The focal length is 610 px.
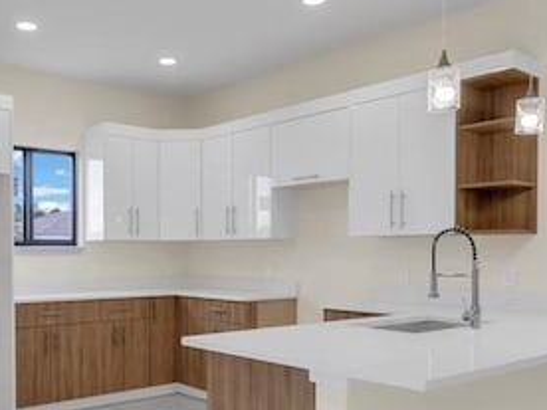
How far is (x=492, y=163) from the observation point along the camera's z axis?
4.01 m

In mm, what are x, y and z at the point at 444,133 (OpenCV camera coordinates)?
(986, -405, 3858)

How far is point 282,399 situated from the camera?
2086 millimetres

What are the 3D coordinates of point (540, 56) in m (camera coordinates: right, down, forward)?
(1.50, -0.83, 3.87)

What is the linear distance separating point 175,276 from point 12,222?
2098 millimetres

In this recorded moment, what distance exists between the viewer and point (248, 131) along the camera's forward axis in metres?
5.07

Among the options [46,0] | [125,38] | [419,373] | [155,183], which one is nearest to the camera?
[419,373]

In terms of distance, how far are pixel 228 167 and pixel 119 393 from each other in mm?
2088

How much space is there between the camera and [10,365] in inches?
159

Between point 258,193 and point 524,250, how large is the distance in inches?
77.9

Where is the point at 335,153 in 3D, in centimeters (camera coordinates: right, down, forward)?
(41, -35, 445)

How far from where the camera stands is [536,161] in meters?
3.84

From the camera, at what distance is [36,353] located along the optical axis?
4.29 m

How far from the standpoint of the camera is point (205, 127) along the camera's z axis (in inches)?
236

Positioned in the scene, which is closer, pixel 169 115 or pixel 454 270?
pixel 454 270

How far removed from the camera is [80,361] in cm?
453

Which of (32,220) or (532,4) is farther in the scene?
(32,220)

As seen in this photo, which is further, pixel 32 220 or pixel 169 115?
pixel 169 115

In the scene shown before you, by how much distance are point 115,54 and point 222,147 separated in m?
1.16

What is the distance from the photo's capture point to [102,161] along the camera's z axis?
16.7 feet

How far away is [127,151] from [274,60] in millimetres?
1442

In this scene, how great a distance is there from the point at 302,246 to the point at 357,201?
3.12 ft

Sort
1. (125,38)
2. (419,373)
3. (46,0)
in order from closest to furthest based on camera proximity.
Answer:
(419,373) < (46,0) < (125,38)
